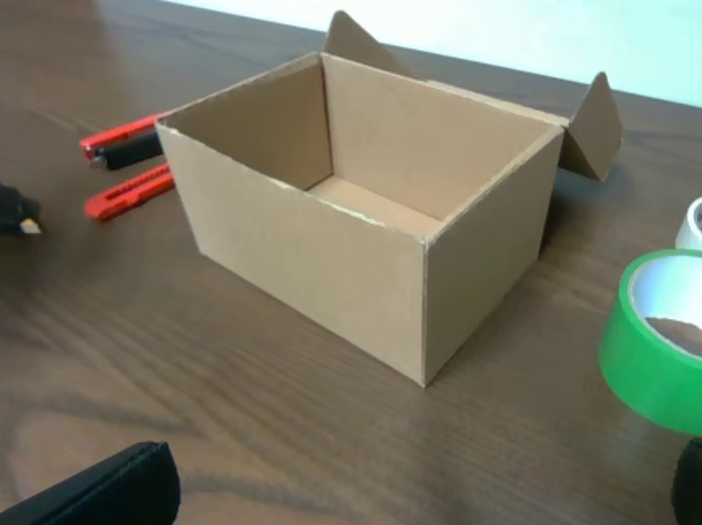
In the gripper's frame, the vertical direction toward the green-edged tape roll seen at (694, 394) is down.
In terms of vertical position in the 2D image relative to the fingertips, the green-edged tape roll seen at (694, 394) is further up.
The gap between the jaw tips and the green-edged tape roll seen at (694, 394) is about 19.9 centimetres.
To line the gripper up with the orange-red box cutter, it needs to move 23.1 centimetres left.
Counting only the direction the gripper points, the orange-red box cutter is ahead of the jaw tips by 30.8 centimetres.
